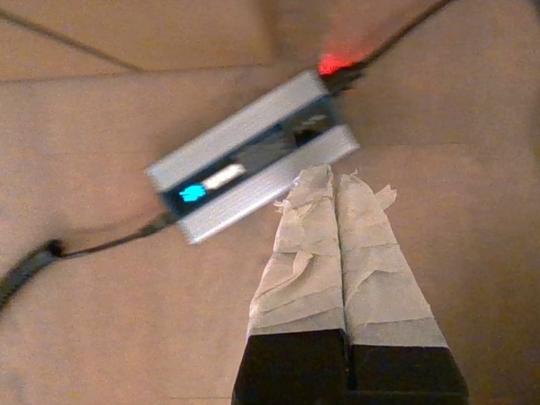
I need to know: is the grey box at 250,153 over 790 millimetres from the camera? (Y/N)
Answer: N
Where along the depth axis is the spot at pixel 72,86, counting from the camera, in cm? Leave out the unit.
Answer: 55.3
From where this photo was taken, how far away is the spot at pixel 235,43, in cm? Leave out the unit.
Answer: 40.0
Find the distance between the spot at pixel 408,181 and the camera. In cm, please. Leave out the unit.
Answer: 53.8
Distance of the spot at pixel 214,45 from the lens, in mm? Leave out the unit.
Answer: 403
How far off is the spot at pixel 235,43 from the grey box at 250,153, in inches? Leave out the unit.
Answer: 5.2
